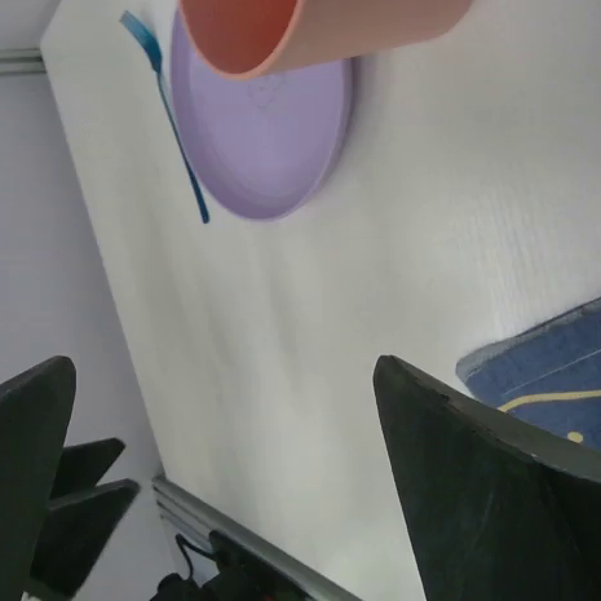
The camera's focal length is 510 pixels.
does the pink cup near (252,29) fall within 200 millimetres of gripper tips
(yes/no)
Yes

